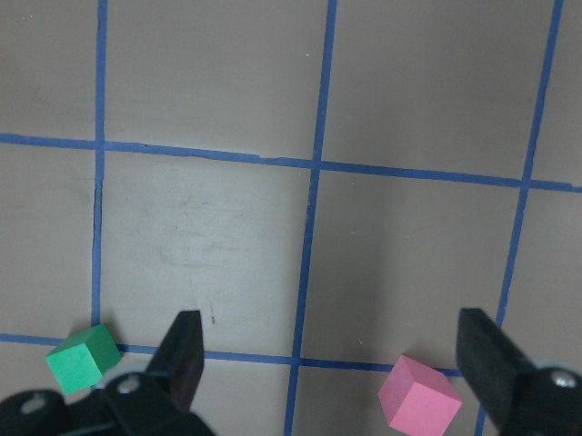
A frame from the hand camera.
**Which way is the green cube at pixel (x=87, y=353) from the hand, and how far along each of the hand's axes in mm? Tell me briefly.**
240 mm to the left, 164 mm down and 256 mm forward in the gripper frame.

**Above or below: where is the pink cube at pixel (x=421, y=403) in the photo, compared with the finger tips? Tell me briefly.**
The pink cube at pixel (x=421, y=403) appears below the finger tips in the photo.

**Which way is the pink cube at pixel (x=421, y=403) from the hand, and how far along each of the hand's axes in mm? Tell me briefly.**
117 mm to the right, 224 mm down and 265 mm forward in the gripper frame.

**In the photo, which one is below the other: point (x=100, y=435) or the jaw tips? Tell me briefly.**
In the photo, point (x=100, y=435) is below the jaw tips.

